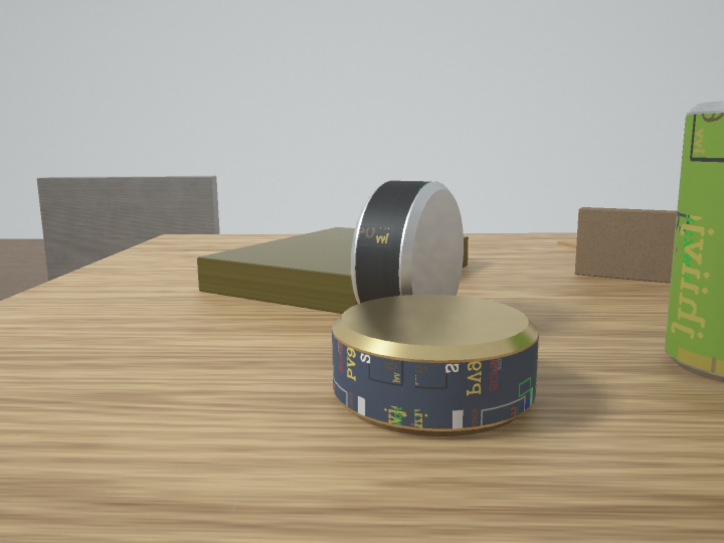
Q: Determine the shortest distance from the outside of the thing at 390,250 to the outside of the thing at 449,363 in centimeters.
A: 1.3
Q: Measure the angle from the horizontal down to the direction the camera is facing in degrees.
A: 12
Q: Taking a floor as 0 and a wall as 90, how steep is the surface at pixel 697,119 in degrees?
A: 89
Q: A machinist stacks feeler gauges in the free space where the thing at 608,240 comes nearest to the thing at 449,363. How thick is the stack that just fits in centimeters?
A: 23.6
